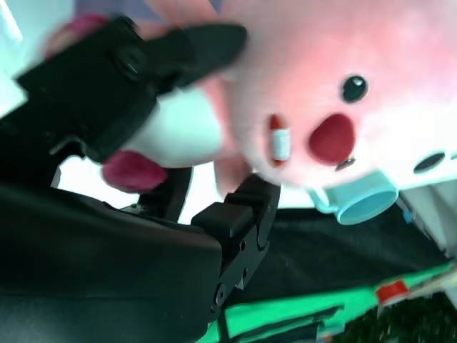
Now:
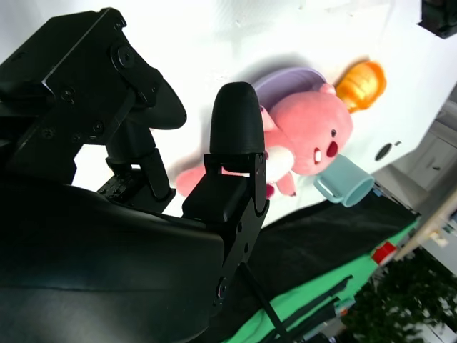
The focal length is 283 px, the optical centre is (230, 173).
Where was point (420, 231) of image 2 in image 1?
[448, 277]
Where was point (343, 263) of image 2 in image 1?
[335, 290]
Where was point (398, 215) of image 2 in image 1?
[425, 253]
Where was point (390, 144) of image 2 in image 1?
[442, 155]
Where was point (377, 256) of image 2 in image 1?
[382, 292]
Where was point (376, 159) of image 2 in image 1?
[415, 170]
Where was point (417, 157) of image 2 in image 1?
out of view
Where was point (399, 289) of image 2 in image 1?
[404, 326]
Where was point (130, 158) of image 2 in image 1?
moved
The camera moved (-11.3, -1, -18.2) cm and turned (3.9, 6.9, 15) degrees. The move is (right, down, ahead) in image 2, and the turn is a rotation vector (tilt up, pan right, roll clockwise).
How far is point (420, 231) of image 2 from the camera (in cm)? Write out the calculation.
Same point in image 1: (448, 277)
Lens distortion: small
With the camera's turn undone = (448, 277) rotated by (-3.9, -6.9, -15) degrees = (422, 237)
Shift in y = 237 - 231 = 6 px, too small to triangulate
Estimated depth: about 216.2 cm
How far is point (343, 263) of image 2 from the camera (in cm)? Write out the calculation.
Same point in image 1: (335, 290)
Lens distortion: small
With the camera's turn undone = (335, 290) rotated by (-3.9, -6.9, -15) degrees = (329, 281)
Shift in y = 281 - 263 = 18 px
Pixels from centre = 281 - 173 = 108 px
Depth = (focal length * move down - pixels from centre * move ahead) / shift = (283 * (-1) - 108 * (-18.2)) / 18 = (-283 - (-1965.6)) / 18 = 1682.6 / 18 = 93.5 cm
